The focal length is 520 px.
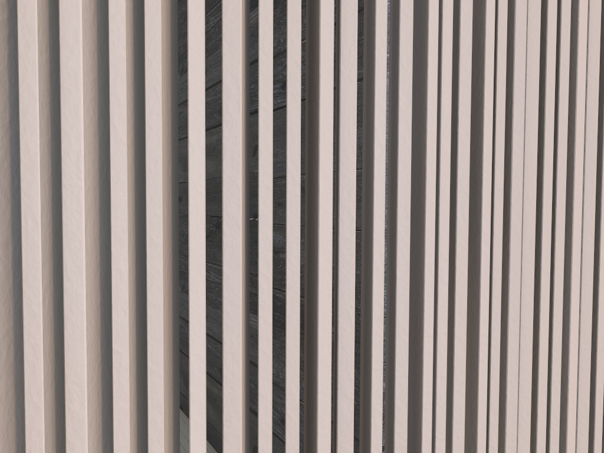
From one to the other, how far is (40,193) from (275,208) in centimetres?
124

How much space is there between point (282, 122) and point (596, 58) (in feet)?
3.23

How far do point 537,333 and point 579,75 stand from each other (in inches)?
12.6

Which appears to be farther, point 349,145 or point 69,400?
point 349,145

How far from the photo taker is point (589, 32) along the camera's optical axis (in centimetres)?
66

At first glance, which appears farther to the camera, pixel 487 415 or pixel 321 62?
pixel 487 415

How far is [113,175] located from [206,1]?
1939 millimetres

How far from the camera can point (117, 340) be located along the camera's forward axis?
15.2 inches

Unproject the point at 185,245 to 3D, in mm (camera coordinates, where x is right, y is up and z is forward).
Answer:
(-534, -88, 2399)

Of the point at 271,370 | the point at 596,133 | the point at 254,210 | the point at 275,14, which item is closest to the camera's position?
the point at 271,370

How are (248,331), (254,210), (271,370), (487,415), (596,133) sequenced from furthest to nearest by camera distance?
(254,210)
(596,133)
(487,415)
(248,331)
(271,370)

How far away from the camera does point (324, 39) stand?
18.2 inches

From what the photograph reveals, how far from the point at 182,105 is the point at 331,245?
2.09 m

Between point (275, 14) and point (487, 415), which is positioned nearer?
point (487, 415)

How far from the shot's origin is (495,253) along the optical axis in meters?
0.59

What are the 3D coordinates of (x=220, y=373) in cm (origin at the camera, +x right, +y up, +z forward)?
(-32, -57, 203)

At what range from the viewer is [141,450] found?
429 mm

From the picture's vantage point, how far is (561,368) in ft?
2.21

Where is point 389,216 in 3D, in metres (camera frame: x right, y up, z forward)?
(0.09, 0.01, 0.57)

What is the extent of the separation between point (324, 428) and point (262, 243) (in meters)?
0.18

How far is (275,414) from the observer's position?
5.32 ft

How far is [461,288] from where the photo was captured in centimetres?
56

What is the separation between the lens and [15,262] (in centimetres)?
38
